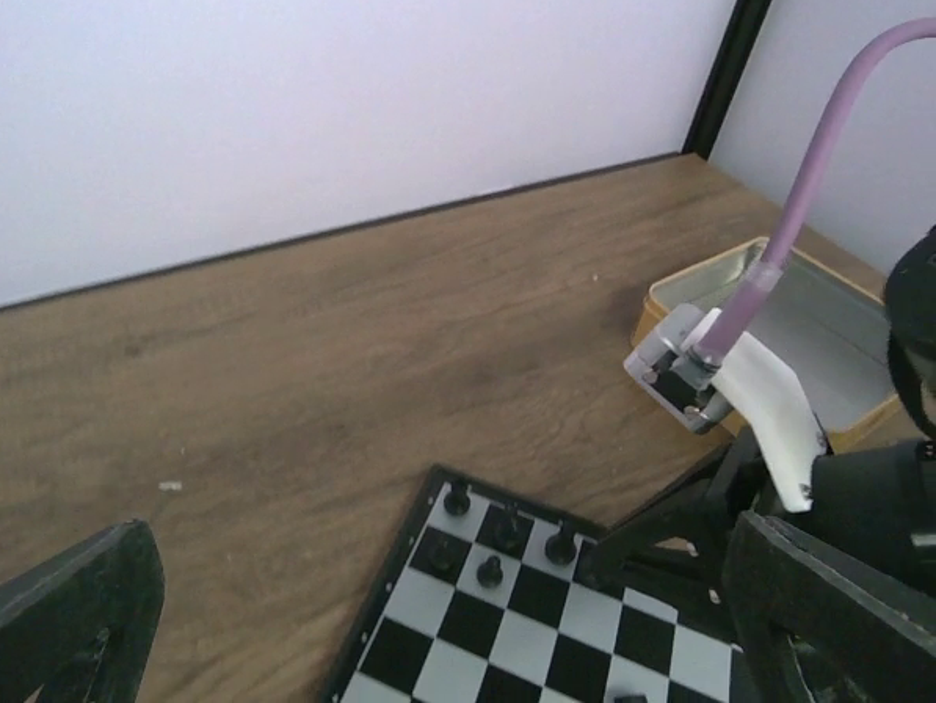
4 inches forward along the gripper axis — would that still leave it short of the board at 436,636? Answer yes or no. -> yes
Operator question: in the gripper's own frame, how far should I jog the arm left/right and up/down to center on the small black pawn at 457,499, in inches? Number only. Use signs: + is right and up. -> [0.4, -7.6]
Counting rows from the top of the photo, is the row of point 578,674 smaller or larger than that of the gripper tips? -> larger
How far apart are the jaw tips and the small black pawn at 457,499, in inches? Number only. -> 12.3
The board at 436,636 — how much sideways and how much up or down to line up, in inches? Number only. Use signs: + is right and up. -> [-0.1, -9.0]
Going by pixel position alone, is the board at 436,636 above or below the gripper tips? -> below
